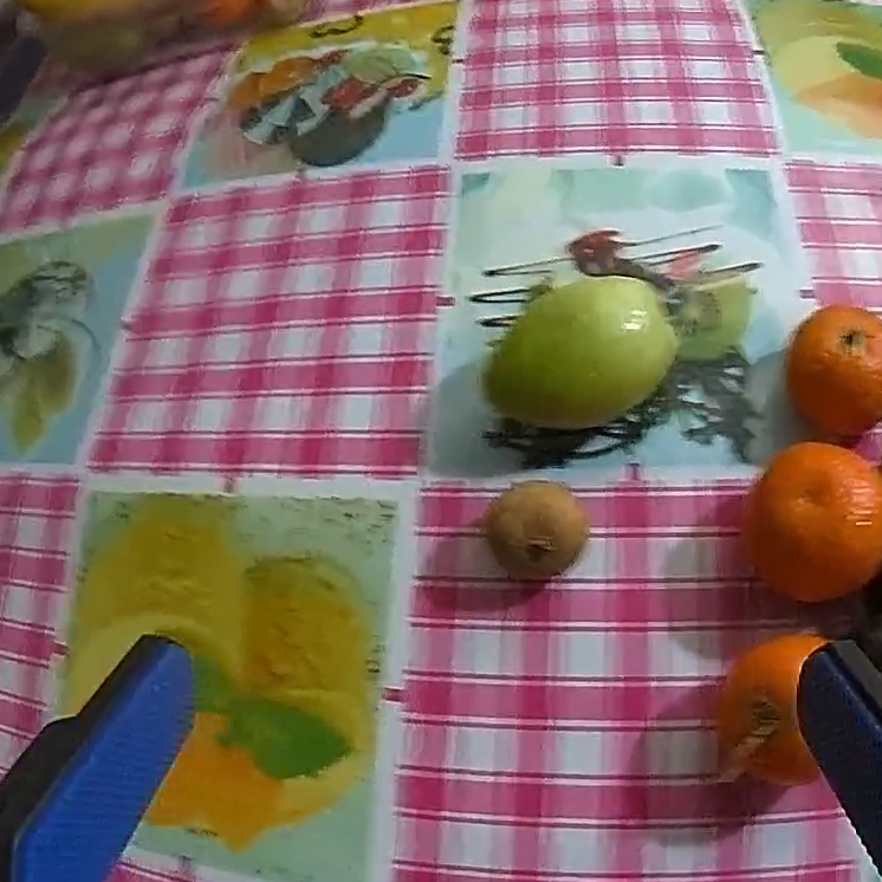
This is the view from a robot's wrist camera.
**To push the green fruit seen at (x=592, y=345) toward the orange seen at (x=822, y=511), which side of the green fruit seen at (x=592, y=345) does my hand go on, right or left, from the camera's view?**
left

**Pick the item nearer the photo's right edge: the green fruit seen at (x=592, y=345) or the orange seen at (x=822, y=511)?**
the orange

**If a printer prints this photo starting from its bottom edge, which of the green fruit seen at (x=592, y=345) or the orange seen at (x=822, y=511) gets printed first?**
the orange

